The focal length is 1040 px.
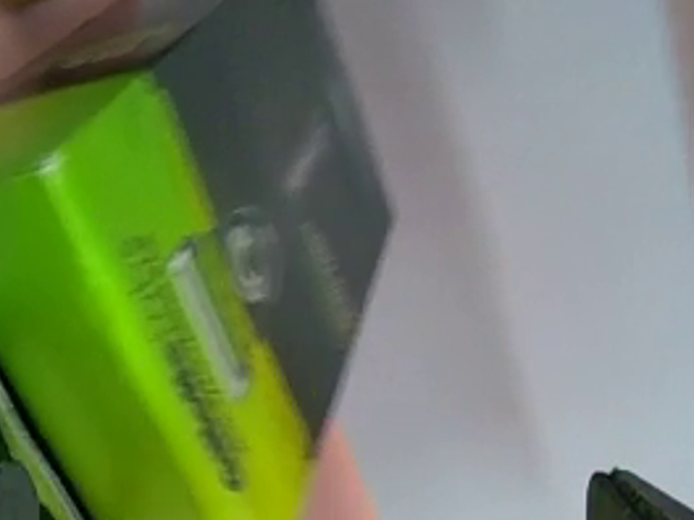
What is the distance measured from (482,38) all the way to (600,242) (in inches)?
4.09

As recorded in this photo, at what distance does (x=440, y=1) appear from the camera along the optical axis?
16.17 inches

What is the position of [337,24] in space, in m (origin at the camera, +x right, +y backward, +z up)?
(-0.004, -0.420, 0.092)

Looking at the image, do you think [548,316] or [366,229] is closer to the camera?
[366,229]

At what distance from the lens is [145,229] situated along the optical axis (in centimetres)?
18.8

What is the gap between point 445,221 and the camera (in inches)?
17.98

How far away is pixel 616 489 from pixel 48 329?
0.096m

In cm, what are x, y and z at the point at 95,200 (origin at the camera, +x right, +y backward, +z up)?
(-4.2, -17.4, 1.0)

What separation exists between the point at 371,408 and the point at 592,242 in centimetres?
13.8

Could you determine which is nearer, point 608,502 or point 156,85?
point 608,502

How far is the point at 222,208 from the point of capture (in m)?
0.222

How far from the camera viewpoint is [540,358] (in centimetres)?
48.5

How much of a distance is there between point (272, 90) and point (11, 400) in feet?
0.394

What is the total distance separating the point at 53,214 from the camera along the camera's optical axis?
166mm

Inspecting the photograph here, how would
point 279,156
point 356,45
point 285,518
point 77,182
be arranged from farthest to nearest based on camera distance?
1. point 356,45
2. point 279,156
3. point 285,518
4. point 77,182

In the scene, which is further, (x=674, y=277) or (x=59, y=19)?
(x=674, y=277)

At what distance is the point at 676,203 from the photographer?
1.433 ft

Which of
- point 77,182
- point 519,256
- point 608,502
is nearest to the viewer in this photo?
point 608,502

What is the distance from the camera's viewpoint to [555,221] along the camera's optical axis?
44.9 cm

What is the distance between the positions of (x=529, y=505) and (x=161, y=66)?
385 millimetres

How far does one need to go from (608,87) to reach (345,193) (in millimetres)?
158

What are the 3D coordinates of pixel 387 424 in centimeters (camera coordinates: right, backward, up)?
(2.1, -51.6, -8.3)

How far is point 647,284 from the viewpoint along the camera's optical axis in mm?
458
